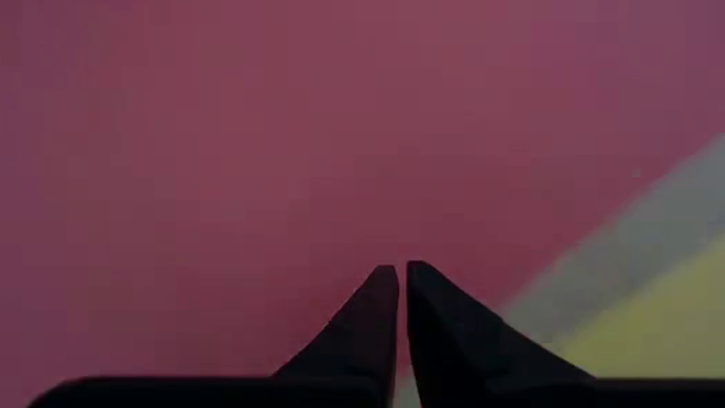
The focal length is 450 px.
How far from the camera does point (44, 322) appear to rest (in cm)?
13.0

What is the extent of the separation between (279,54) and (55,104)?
7.3 centimetres

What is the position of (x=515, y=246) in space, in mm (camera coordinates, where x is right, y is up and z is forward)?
(45, -13, 132)

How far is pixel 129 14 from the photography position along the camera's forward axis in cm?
14.4

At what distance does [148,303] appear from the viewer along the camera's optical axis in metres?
0.131

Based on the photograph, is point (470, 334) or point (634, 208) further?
point (634, 208)

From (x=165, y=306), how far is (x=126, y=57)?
80mm

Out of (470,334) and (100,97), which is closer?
(470,334)

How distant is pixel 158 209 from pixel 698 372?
163 mm

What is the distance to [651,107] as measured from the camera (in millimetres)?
137

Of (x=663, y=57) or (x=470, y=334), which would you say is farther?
(x=663, y=57)

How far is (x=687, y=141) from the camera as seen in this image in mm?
136

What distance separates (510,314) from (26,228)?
148 millimetres

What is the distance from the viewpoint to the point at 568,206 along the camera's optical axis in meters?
0.133

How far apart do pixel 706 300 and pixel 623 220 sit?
0.031 meters

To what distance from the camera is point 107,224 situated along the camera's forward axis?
0.441 feet

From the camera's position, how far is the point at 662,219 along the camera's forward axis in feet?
0.434

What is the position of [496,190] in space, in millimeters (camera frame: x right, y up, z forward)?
(40, 4, 134)

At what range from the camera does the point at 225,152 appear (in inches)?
5.40

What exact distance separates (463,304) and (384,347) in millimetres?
22

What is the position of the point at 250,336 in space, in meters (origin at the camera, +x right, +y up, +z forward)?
(-0.033, -0.039, 0.129)
